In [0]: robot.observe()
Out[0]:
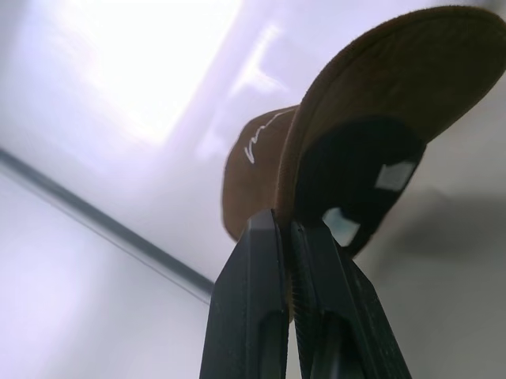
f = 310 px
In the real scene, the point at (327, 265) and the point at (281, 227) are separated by 2.1 cm, point to point.
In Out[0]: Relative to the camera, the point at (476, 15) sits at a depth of 8.4 cm.
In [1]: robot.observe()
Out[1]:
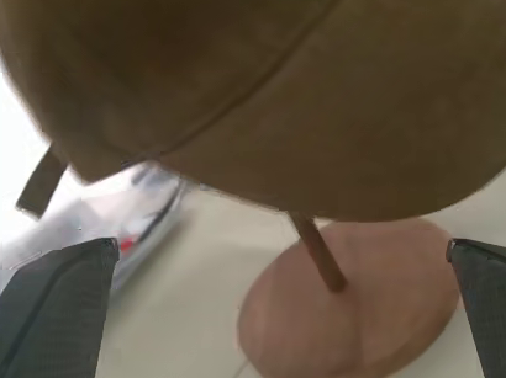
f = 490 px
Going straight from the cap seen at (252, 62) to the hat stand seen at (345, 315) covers 16.9 cm.
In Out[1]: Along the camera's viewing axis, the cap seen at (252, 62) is 17.4 cm out.
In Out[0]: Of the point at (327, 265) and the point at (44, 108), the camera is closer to the point at (327, 265).
